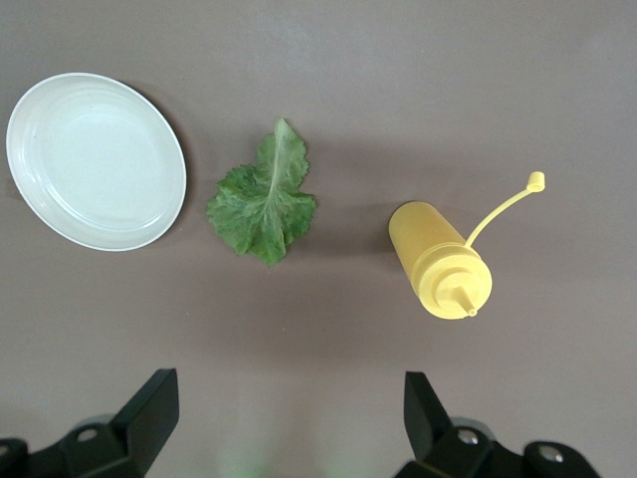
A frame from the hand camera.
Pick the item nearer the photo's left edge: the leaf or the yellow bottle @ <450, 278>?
the leaf

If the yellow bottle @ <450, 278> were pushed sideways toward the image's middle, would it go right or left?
left

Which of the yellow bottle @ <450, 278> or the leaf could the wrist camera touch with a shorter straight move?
the yellow bottle

